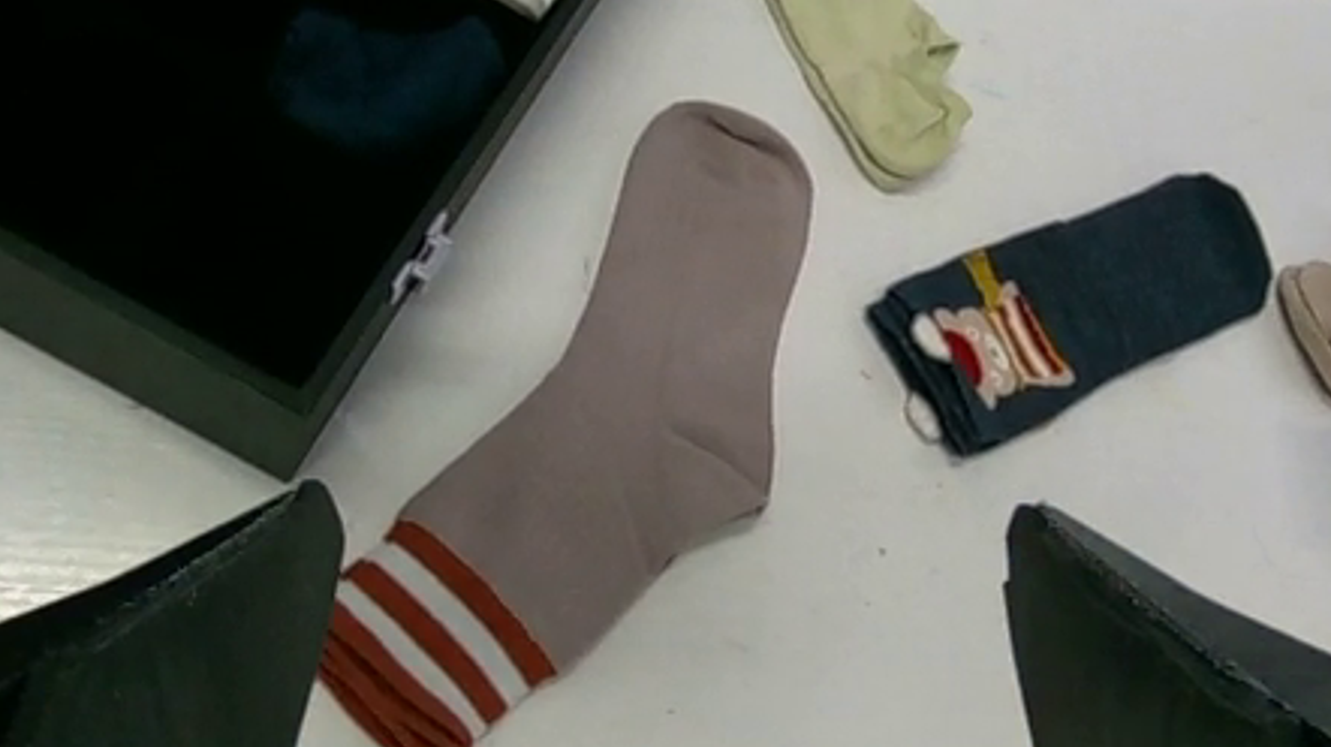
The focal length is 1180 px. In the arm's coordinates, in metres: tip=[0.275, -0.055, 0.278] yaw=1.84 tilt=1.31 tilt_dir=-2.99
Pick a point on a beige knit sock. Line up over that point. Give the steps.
Beige knit sock: at (636, 450)
Where the gripper would land: (367, 732)
Gap right in the image ≈ 0.084 m
Gap up in the image ≈ 0.106 m
Image right, in the arm's axes = (cos(yaw), sin(yaw)) = (cos(1.84), sin(1.84)) = (-0.266, 0.964)
Image up, in the arm's axes = (-sin(yaw), cos(yaw)) = (-0.964, -0.266)
Move = gap right * image right + gap up * image up = 0.084 * (-0.266, 0.964) + 0.106 * (-0.964, -0.266) = (-0.125, 0.053) m
New position = tip + move = (0.275, -0.055) + (-0.125, 0.053) = (0.150, -0.002) m
Distance to move = sqrt((-0.125)^2 + 0.053^2) = 0.136 m
Already lined up (within 0.02 m)? 0.136 >= 0.02, so no
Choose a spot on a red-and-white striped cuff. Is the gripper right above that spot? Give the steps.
Red-and-white striped cuff: at (429, 661)
Where the gripper would land: (367, 732)
Gap right in the image ≈ 0.017 m
Gap up in the image ≈ 0.023 m
Image right, in the arm's axes = (cos(yaw), sin(yaw)) = (cos(1.84), sin(1.84)) = (-0.266, 0.964)
Image up, in the arm's axes = (-sin(yaw), cos(yaw)) = (-0.964, -0.266)
Move = gap right * image right + gap up * image up = 0.017 * (-0.266, 0.964) + 0.023 * (-0.964, -0.266) = (-0.027, 0.010) m
New position = tip + move = (0.275, -0.055) + (-0.027, 0.010) = (0.248, -0.045) m
Distance to move = sqrt((-0.027)^2 + 0.010^2) = 0.029 m
Lined up (within 0.02 m)? 0.029 >= 0.02, so no
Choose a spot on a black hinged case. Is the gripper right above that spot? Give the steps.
Black hinged case: at (112, 67)
Where the gripper would land: (367, 732)
Gap right in the image ≈ -0.110 m
Gap up in the image ≈ 0.194 m
Image right, in the arm's axes = (cos(yaw), sin(yaw)) = (cos(1.84), sin(1.84)) = (-0.266, 0.964)
Image up, in the arm's axes = (-sin(yaw), cos(yaw)) = (-0.964, -0.266)
Move = gap right * image right + gap up * image up = -0.110 * (-0.266, 0.964) + 0.194 * (-0.964, -0.266) = (-0.158, -0.158) m
New position = tip + move = (0.275, -0.055) + (-0.158, -0.158) = (0.117, -0.213) m
Distance to move = sqrt((-0.158)^2 + (-0.158)^2) = 0.223 m
Lined up (within 0.02 m)? 0.223 >= 0.02, so no
